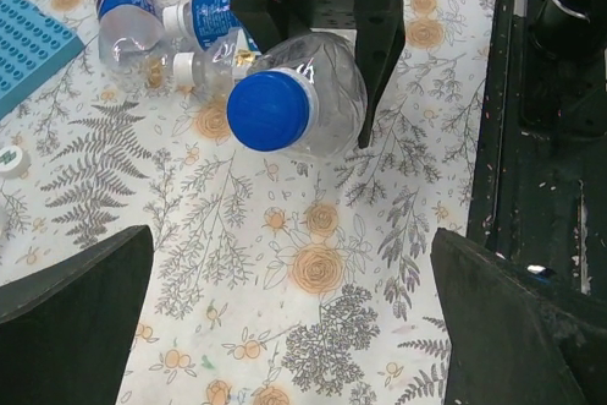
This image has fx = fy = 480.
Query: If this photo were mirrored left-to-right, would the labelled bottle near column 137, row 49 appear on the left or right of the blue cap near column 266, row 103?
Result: Right.
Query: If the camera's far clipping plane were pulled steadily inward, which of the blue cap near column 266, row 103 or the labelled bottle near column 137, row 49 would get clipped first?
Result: The labelled bottle.
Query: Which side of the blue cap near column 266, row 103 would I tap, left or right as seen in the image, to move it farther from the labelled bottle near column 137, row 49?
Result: Left.
